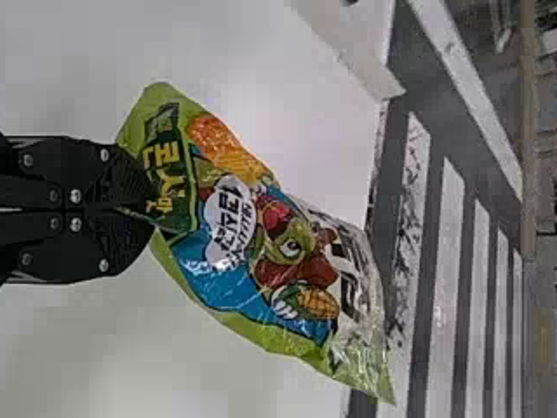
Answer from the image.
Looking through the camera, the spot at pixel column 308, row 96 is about 0.5 m away.
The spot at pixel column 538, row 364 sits 5.7 m from the camera.
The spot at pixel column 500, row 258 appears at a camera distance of 4.5 m.
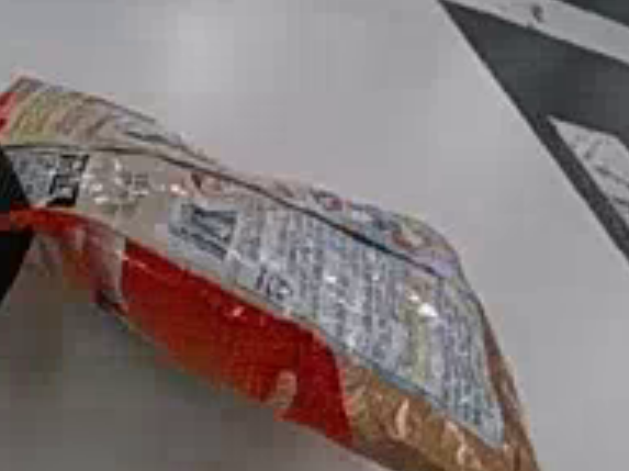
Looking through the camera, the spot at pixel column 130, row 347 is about 0.3 m away.
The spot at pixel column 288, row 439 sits 0.3 m from the camera.
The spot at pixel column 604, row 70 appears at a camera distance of 3.6 m.
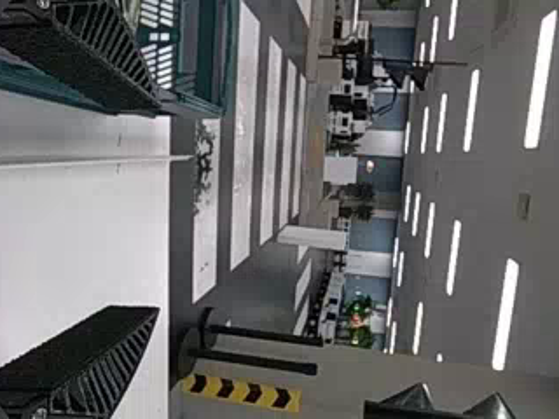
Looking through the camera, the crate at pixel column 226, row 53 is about 0.5 m away.
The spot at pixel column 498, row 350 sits 3.9 m from the camera.
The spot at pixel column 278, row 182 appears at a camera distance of 4.9 m.
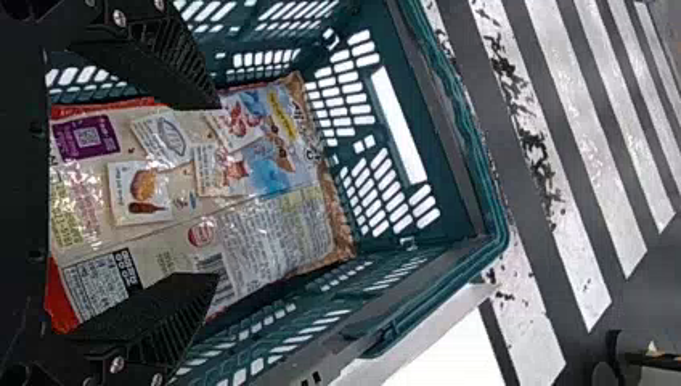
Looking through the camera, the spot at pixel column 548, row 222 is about 2.0 m away.
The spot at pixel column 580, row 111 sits 2.6 m from the camera.
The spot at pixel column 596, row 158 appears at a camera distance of 2.6 m.
